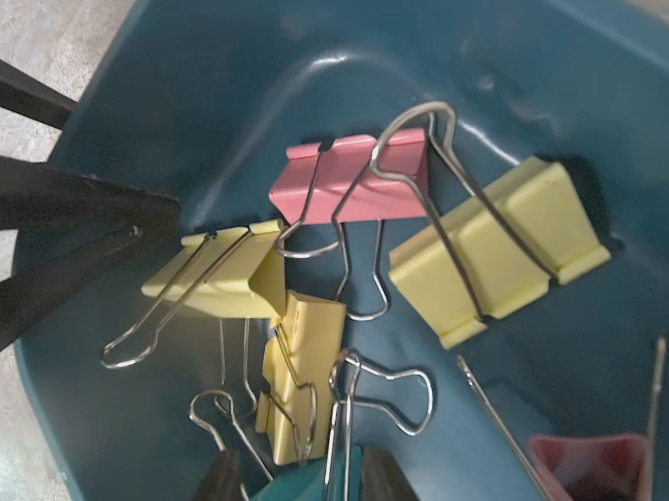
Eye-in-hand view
[request] how far in front of the tool tip is the dark teal plastic tub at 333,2, along the approach
[reply] 0.084m
[request] what move, relative to the hand itself, reaches the yellow binder clip at 483,259
[reply] right by 0.049m, up by 0.029m and forward by 0.037m
[request] how far to strafe and how far to raise or lower to aim at the dark teal plastic tub
[reply] right by 0.009m and up by 0.088m
